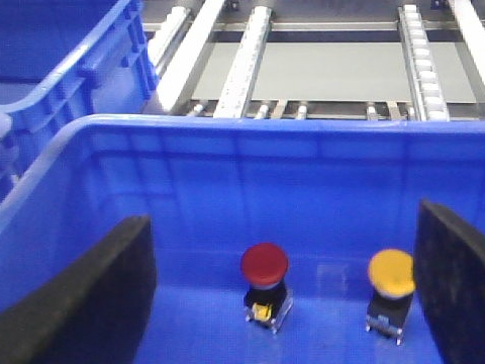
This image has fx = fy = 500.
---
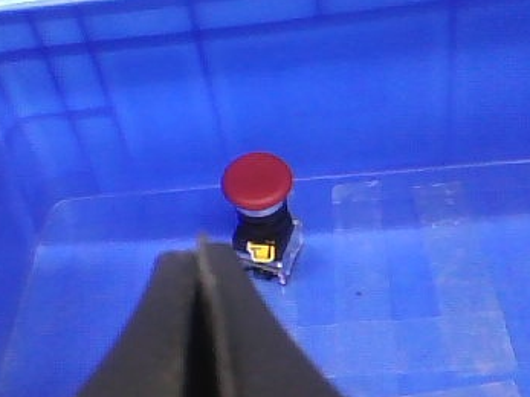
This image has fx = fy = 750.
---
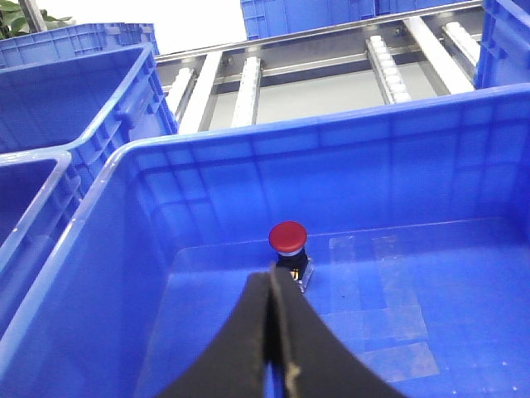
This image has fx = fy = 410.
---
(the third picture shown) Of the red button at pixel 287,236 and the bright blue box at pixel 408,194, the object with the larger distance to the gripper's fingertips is the bright blue box.
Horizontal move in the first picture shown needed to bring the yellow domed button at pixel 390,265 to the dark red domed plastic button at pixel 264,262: left.
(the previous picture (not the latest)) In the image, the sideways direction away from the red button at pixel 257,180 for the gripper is left.
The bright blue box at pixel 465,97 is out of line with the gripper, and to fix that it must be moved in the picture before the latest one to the left.
